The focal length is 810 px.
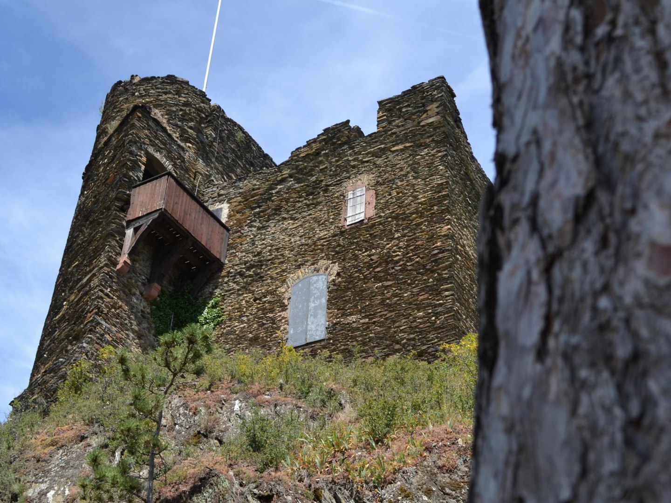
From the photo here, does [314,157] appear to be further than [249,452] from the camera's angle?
Yes

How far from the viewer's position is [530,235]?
1048mm

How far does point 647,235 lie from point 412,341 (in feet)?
39.7

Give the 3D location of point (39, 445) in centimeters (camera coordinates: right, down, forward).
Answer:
(-394, 258, 1093)

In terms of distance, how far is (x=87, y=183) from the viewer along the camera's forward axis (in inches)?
727

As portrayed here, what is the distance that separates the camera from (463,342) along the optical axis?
38.6ft

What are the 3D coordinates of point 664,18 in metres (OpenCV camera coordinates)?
(0.40, -0.28, 0.98)

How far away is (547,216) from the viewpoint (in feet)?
3.37

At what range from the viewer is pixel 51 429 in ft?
38.0

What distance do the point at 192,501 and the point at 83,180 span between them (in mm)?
12473

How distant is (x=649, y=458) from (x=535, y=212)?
35 cm

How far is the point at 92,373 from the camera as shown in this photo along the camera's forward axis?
13.7 metres

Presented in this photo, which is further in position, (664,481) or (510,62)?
(510,62)

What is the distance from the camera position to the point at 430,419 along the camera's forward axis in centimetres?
860

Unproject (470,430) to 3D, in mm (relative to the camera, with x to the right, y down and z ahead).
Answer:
(1312, 1736, 7842)

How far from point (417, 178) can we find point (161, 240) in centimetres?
529

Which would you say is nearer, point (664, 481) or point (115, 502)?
point (664, 481)

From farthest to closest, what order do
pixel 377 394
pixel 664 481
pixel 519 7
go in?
pixel 377 394 → pixel 519 7 → pixel 664 481

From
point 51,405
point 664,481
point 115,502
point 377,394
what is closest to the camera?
point 664,481

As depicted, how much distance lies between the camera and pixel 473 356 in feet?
36.3

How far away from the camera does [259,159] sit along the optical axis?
21924mm

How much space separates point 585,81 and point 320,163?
1571cm

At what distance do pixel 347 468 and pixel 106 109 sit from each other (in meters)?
14.9
